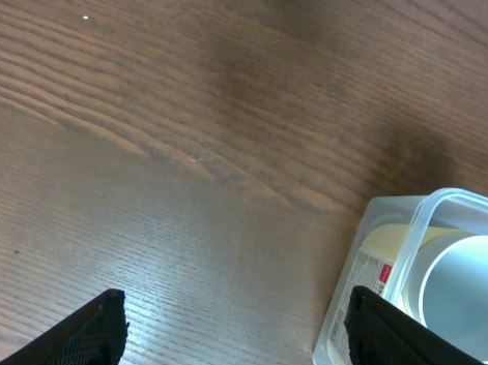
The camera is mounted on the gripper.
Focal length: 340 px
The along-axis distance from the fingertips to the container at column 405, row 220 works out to 12.1 cm.
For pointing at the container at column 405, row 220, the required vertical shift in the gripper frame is down.
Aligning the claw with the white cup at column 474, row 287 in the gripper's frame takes 17.3 cm to the right and 9.5 cm down.
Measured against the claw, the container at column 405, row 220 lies right.
